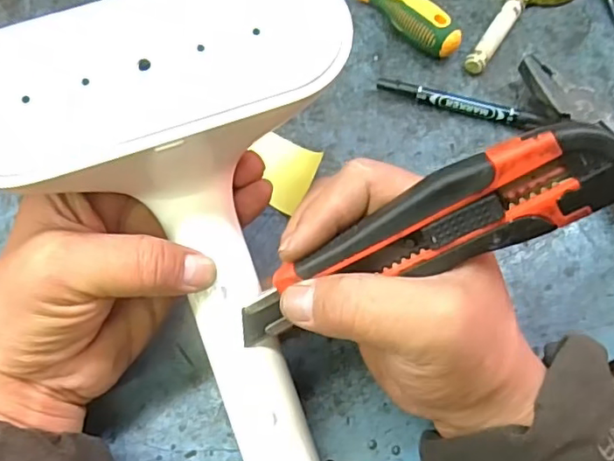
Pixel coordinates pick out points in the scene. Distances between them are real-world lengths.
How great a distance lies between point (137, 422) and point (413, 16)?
0.30m

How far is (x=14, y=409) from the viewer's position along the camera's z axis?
241 mm

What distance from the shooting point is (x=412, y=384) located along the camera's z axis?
0.23 m

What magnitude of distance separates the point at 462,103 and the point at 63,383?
28.7 centimetres

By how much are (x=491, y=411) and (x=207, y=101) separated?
17.1cm

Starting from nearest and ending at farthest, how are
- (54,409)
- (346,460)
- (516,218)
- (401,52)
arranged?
(516,218) < (54,409) < (346,460) < (401,52)

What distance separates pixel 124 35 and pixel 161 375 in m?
0.18

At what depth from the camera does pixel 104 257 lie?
0.23 metres

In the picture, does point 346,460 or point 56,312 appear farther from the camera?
point 346,460

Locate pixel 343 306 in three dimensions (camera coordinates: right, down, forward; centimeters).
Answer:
(1.4, 2.9, 22.2)

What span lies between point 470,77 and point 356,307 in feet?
0.81

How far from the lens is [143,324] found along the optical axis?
0.28 metres

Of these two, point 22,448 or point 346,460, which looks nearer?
point 22,448

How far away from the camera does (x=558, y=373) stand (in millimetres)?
249

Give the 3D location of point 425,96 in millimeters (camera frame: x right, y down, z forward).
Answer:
(77, -88, 383)

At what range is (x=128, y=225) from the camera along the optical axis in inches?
11.03

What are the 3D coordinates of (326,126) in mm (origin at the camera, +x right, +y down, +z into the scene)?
(13, -69, 387)

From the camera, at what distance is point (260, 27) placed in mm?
233

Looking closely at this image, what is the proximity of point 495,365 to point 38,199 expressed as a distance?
0.20 metres

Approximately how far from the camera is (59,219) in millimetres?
248

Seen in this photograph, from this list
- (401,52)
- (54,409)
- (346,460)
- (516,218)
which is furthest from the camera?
(401,52)

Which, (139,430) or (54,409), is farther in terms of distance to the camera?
(139,430)

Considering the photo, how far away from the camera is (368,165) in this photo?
0.24 meters
